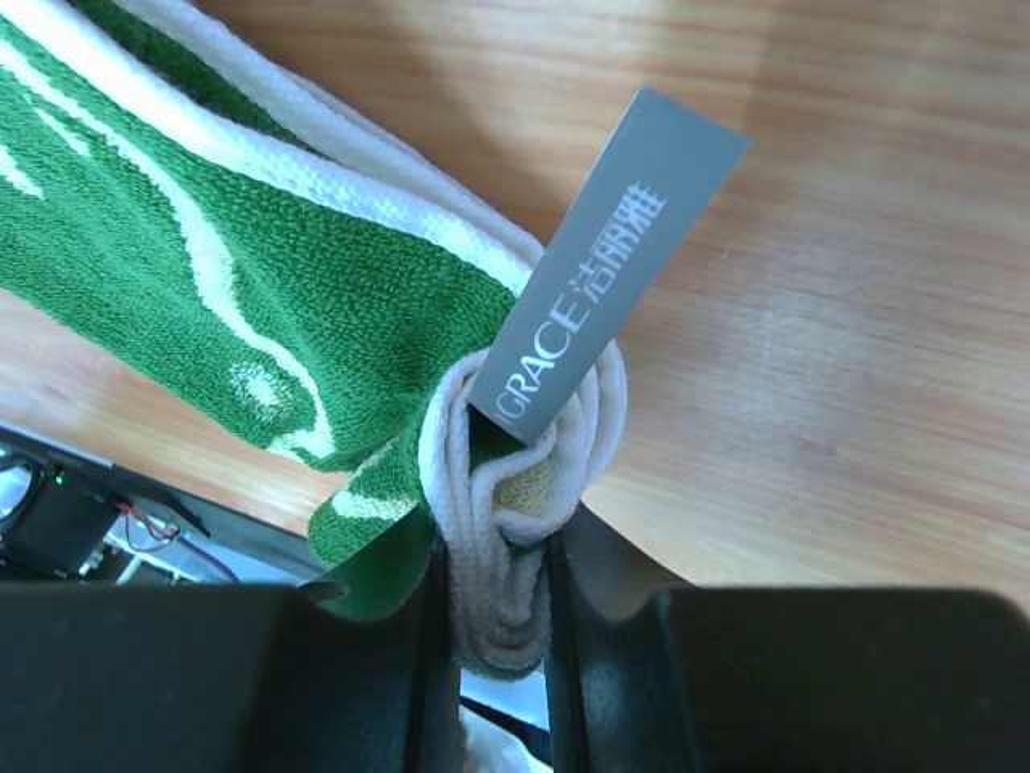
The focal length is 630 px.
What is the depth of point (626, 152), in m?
0.073
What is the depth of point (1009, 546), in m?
0.132
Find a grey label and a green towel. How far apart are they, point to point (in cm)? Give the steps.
Grey label: pixel (667, 160), depth ≈ 7.2 cm
Green towel: pixel (205, 216), depth ≈ 10.7 cm
Difference in the image plane ≈ 7.1 cm
Depth difference = 10.7 − 7.2 = 3.5 cm
Distance = √(difference in the image plane² + depth difference²) = √(7.1² + 3.5²) = 7.9 cm
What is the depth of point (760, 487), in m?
0.149
